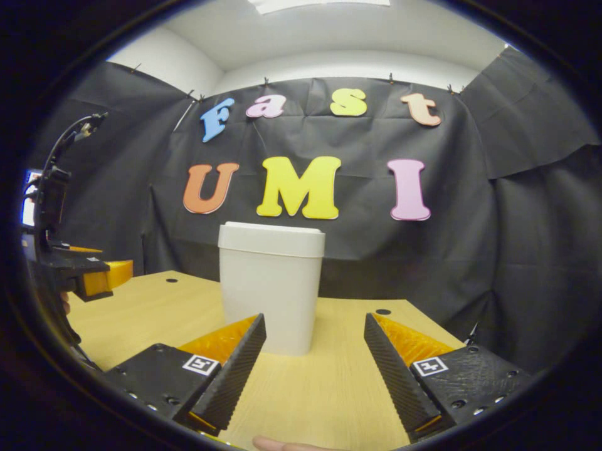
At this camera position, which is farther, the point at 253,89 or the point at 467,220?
the point at 253,89

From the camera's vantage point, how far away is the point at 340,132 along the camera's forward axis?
824mm

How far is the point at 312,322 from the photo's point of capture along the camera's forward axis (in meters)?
0.344

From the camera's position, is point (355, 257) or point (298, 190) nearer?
point (355, 257)

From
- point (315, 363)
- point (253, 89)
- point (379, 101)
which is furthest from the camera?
point (253, 89)

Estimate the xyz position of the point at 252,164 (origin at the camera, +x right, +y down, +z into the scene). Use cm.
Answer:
(-22.9, -32.1, 88.0)

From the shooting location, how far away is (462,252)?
607 millimetres

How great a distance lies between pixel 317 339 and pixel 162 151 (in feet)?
4.410

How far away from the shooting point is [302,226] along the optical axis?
80.1 cm

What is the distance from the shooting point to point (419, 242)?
67.1cm

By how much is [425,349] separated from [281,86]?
138.5cm

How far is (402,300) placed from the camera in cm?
66.9

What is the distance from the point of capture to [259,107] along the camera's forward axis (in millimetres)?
941

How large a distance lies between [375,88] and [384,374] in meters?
1.281

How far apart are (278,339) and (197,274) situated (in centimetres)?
69.8

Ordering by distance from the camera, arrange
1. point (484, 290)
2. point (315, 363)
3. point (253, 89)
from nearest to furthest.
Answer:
point (315, 363)
point (484, 290)
point (253, 89)

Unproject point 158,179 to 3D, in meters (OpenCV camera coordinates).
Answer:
(-0.849, -0.315, 0.942)

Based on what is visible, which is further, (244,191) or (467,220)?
(244,191)

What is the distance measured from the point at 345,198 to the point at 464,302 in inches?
28.46

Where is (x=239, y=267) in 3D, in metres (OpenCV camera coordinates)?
(-0.106, 0.079, 0.324)

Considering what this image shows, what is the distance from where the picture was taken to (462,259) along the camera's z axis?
1.982ft

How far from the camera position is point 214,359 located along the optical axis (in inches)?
2.95

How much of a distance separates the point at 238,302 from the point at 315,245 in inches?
7.20
